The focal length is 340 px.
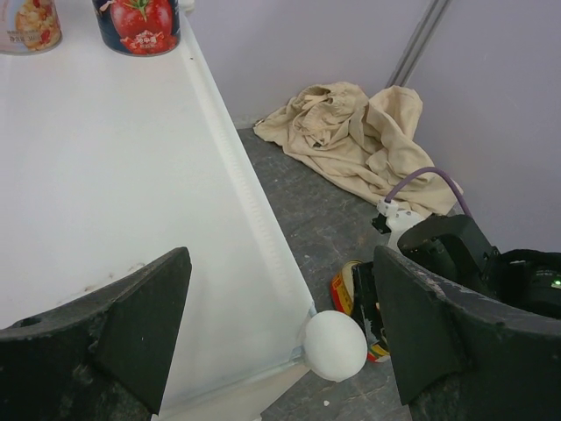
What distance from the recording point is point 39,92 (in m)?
0.257

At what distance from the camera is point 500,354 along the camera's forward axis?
0.061 m

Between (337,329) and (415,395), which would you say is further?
(337,329)

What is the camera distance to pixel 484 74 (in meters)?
0.692

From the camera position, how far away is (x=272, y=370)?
0.560ft

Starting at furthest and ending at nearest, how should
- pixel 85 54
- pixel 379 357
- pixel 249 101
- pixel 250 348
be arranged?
pixel 249 101
pixel 379 357
pixel 85 54
pixel 250 348

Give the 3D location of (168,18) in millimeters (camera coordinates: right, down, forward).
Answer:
(-105, -171, 303)

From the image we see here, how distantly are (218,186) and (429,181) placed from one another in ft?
1.834

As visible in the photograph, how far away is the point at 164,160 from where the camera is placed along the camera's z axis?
0.241 meters

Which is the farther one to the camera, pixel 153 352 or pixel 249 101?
pixel 249 101

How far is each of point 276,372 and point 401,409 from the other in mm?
393

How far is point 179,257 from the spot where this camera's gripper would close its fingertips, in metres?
0.042

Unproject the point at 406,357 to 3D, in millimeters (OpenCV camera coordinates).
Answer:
(39, 47, 109)

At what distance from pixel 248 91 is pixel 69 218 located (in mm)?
563

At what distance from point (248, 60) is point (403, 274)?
0.624 meters

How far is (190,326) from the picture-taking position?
175mm

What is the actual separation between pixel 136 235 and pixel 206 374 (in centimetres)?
9.0

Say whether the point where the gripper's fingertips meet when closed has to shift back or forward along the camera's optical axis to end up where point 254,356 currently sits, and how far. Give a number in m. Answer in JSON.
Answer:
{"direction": "forward", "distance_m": 0.023}

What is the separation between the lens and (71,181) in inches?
8.47

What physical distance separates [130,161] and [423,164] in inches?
21.95

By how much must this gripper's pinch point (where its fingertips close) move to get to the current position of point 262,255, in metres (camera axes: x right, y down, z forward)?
(-0.012, 0.009, 0.060)

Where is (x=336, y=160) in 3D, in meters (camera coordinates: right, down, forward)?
(0.107, -0.107, 0.735)

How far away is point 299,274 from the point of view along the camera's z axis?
0.675 feet

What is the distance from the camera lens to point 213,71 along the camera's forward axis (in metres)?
0.630

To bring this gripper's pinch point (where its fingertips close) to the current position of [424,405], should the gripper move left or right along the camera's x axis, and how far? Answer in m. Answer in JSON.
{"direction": "right", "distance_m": 0.042}

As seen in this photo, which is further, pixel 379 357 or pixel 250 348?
pixel 379 357

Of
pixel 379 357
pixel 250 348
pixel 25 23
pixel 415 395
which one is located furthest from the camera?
pixel 379 357
